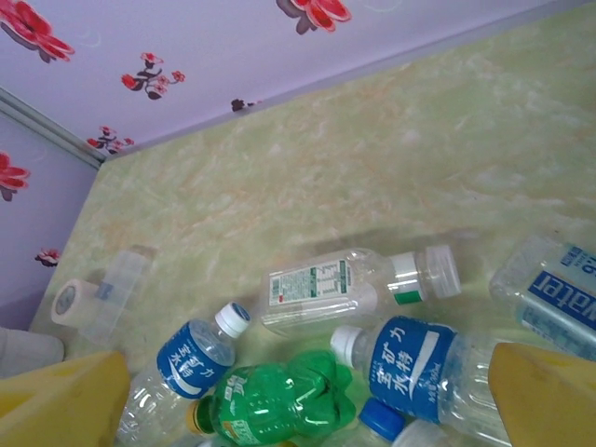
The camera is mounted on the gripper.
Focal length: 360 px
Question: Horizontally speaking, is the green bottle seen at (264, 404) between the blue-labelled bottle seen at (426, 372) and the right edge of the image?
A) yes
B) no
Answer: B

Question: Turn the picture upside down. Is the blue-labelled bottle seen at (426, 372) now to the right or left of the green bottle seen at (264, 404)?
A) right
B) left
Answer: B

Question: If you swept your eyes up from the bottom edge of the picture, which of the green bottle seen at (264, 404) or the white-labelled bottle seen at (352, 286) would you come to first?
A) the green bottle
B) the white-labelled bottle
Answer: A

